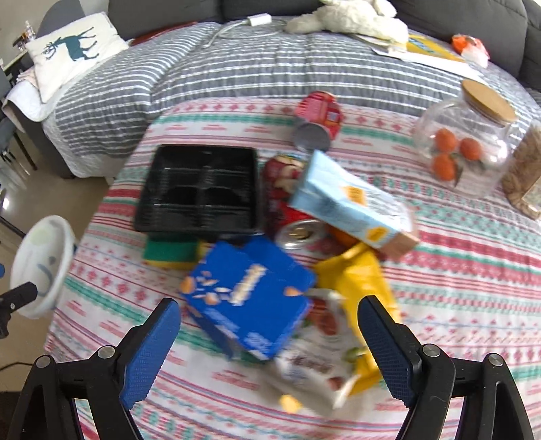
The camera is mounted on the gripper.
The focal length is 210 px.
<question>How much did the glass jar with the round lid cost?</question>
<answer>The photo doesn't show what the jar cost, so I can't tell.</answer>
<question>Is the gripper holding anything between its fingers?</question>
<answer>No, it isn't gripping anything.</answer>
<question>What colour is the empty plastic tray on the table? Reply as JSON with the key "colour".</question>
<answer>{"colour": "black"}</answer>
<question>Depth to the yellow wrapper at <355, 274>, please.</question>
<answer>199 millimeters</answer>
